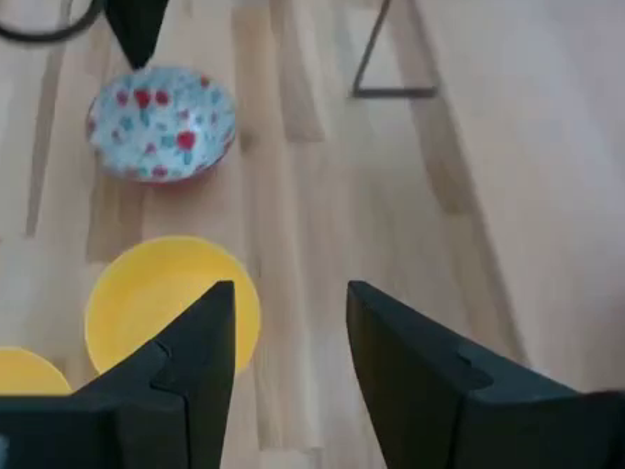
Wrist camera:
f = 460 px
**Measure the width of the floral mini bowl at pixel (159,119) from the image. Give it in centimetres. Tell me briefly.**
Close to 11.7 centimetres.

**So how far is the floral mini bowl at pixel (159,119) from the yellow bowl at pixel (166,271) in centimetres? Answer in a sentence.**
It comes to 13.0 centimetres.

